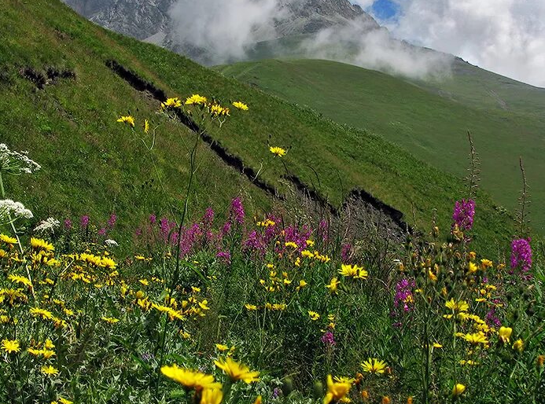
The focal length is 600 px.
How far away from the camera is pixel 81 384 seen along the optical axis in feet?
10.8

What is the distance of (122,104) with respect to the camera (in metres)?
20.1

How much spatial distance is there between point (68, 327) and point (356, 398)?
2.01 metres

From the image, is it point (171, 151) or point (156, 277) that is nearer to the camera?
point (156, 277)

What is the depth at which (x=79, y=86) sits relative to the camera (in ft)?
62.4

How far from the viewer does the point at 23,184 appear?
1329cm

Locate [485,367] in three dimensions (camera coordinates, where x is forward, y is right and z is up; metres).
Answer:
(3.98, 1.43, -1.11)

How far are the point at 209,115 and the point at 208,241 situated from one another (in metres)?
5.71

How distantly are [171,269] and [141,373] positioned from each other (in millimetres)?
3288

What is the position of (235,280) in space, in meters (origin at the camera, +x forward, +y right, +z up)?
(6.63, -0.41, -0.87)

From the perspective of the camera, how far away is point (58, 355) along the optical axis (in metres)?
3.40

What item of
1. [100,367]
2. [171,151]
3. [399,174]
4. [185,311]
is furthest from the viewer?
[399,174]

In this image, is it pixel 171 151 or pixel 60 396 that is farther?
pixel 171 151

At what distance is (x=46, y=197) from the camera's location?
1335 cm

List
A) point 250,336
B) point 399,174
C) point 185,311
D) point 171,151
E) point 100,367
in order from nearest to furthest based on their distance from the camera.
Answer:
point 100,367 < point 185,311 < point 250,336 < point 171,151 < point 399,174

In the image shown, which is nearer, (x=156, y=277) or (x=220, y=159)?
(x=156, y=277)

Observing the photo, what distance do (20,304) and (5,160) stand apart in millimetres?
2917

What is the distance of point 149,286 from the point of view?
6.16m

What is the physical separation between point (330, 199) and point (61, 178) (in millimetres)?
11974

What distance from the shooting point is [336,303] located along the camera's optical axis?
18.6 feet

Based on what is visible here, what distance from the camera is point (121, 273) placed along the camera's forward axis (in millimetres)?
6877

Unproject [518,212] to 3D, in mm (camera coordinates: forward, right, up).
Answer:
(5666, 2342, -101)

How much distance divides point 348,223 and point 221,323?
245cm
